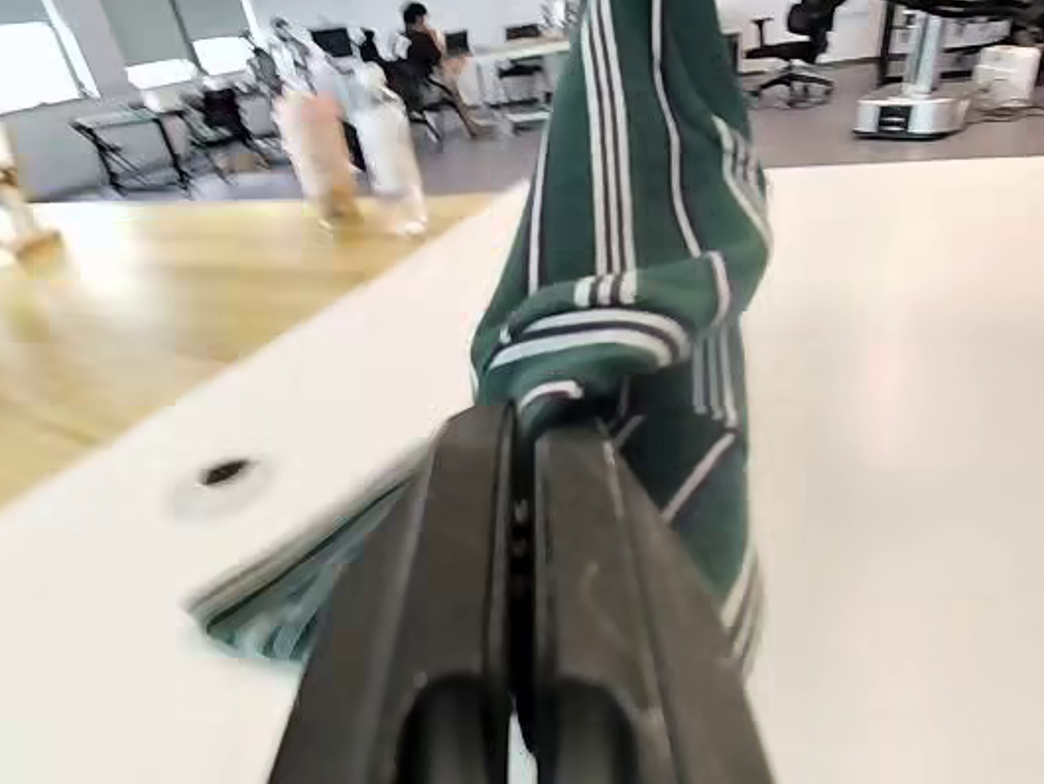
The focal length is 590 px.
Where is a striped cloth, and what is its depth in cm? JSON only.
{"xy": [641, 251], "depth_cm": 11.7}
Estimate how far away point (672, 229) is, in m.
0.12
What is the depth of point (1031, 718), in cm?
20.9
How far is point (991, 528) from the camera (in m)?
0.28
